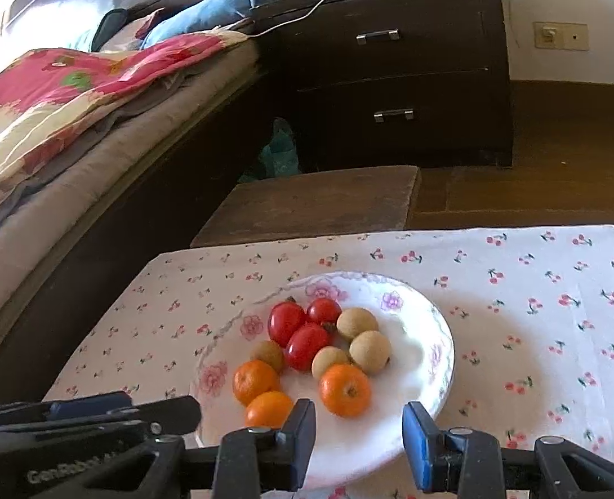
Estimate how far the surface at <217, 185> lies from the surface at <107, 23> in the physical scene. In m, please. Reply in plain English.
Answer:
The surface at <107, 23> and the surface at <217, 185> are 0.840 m apart.
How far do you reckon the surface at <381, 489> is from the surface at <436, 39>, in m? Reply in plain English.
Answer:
The direct distance between the surface at <381, 489> and the surface at <436, 39> works out to 0.866 m.
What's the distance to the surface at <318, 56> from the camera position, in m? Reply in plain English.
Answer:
The estimated depth of the surface at <318, 56> from the camera is 0.897 m.
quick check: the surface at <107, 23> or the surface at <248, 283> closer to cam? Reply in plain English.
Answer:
Looking at the surface at <107, 23> and the surface at <248, 283>, the camera sits closer to the surface at <248, 283>.
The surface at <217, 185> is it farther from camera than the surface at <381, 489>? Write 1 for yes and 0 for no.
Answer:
1
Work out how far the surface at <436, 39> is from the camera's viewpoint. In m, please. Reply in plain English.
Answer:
From the viewpoint of this photo, the surface at <436, 39> is 0.795 m away.
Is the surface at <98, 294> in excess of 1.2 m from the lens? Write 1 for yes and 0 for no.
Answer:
0
